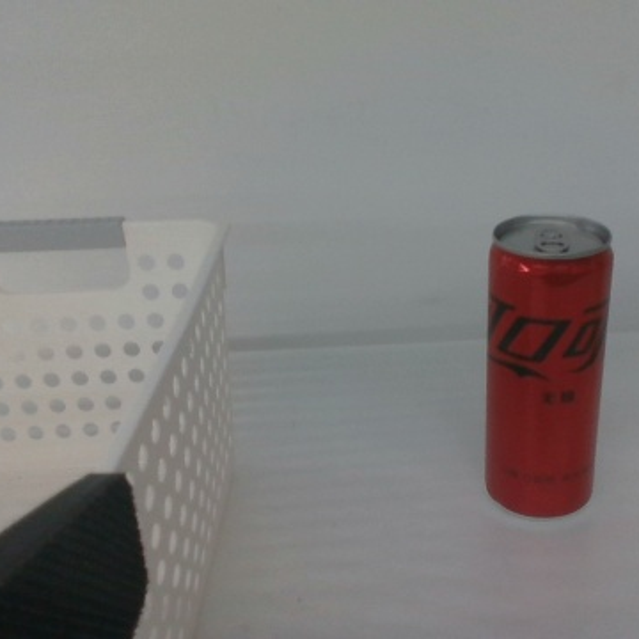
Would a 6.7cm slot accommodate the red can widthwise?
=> yep
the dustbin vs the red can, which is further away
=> the dustbin
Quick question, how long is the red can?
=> 14.8cm
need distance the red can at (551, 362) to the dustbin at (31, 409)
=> 27.5cm
